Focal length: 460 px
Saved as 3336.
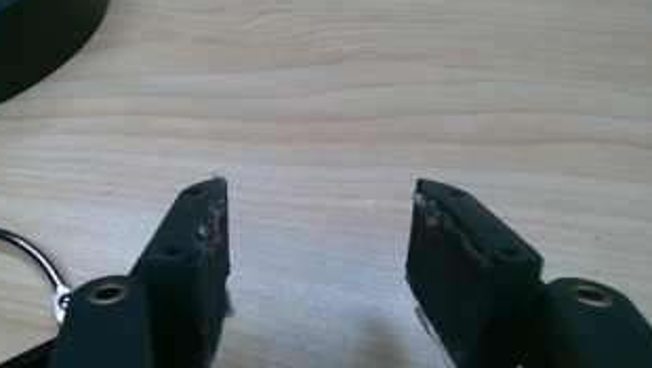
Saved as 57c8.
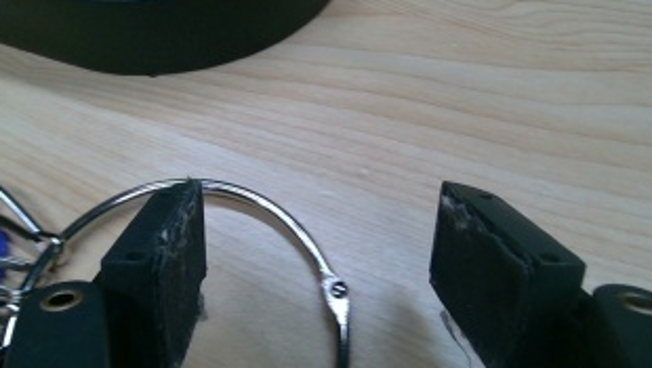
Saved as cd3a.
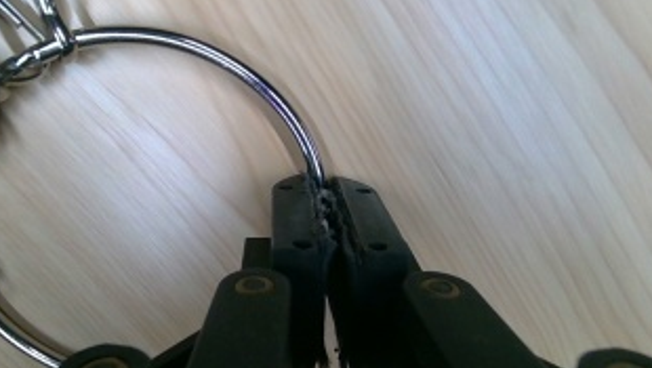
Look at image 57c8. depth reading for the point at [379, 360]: 11.1 centimetres
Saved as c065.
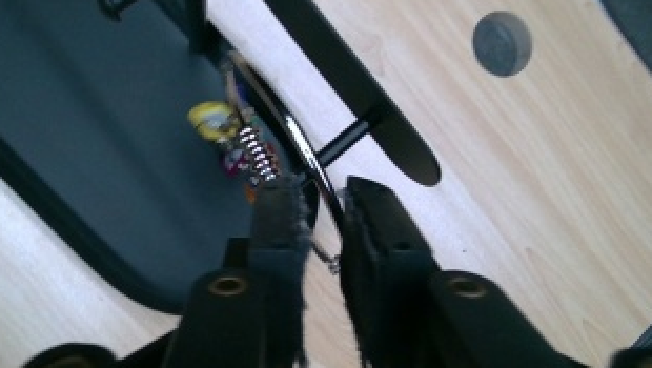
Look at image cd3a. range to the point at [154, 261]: 10.8 centimetres
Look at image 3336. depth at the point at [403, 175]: 15.2 centimetres
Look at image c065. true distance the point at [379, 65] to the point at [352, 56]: 22.8 centimetres
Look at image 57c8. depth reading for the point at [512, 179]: 14.2 centimetres
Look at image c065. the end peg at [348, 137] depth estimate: 12.1 centimetres
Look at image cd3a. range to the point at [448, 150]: 11.0 centimetres
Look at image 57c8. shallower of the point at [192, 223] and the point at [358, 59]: The point at [192, 223]
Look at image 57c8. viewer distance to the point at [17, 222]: 12.6 centimetres
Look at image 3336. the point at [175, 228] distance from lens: 7.7 centimetres
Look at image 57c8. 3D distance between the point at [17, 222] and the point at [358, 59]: 12.4 centimetres
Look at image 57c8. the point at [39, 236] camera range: 12.1 centimetres
